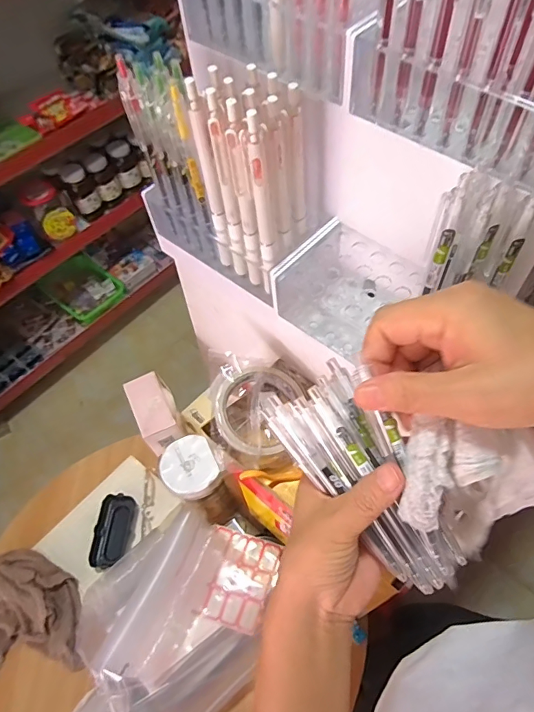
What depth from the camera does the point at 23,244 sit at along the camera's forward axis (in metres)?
1.446

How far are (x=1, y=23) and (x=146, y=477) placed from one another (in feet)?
4.729

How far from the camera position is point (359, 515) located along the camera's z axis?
235 mm

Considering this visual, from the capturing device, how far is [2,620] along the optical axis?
1.947ft

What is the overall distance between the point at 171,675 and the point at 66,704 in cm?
15.9

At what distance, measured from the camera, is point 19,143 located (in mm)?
1318

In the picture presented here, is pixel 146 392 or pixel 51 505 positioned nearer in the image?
pixel 146 392

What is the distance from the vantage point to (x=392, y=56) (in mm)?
273

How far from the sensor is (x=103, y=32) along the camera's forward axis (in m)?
1.436

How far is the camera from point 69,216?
1.460 metres

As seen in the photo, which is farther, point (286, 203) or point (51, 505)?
point (51, 505)

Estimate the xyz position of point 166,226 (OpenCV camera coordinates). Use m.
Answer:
(-0.086, -0.110, 0.424)

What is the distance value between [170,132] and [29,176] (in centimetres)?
137.4

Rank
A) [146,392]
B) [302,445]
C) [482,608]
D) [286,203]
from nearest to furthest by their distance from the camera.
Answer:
[302,445] → [286,203] → [146,392] → [482,608]

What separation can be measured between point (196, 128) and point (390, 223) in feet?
0.475

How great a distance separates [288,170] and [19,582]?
0.630 m

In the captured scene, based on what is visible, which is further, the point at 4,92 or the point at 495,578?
the point at 4,92

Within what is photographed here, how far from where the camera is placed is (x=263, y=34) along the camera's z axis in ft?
1.082

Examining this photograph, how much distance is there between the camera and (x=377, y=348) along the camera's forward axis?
24.1cm

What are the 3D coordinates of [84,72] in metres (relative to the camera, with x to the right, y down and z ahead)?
(-0.500, -0.773, 1.419)

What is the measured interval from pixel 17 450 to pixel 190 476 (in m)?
1.209

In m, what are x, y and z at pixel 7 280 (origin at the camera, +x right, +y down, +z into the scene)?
(-0.740, -0.200, 1.392)

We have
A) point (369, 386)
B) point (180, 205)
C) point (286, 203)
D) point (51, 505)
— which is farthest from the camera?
point (51, 505)
